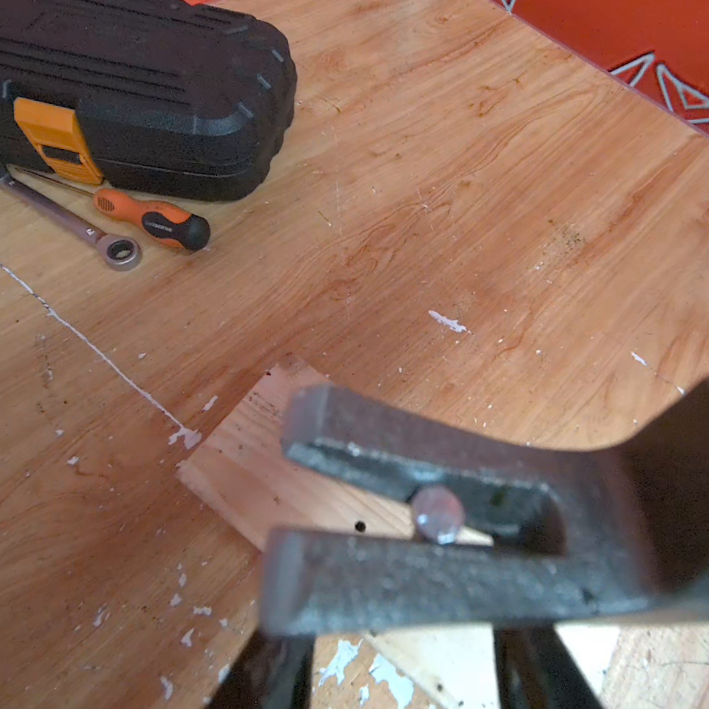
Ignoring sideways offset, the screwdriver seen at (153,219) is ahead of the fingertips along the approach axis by 0.234 m.
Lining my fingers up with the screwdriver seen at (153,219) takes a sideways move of 0.165 m left.
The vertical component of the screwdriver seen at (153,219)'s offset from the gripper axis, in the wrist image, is 0.016 m up.
